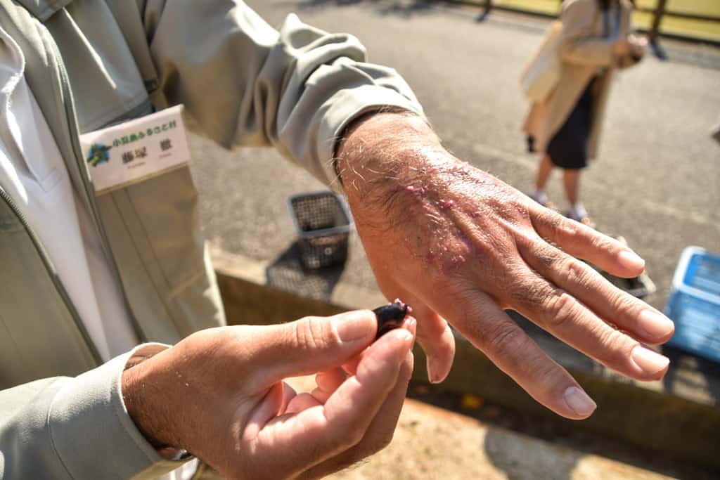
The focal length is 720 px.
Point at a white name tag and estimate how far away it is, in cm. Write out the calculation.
Location: (136, 150)
Edge pixels: (88, 167), (183, 131)
Size in the image = sqrt((183 - 88)^2 + (167 - 131)^2) = 102 px
Physical size: about 8.3 cm
Depth = focal length * physical size / size in the image = 720 * 8.3 / 102 = 58.6 cm
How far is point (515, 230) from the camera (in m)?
0.527
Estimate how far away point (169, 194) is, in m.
0.617
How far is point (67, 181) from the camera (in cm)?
54.8
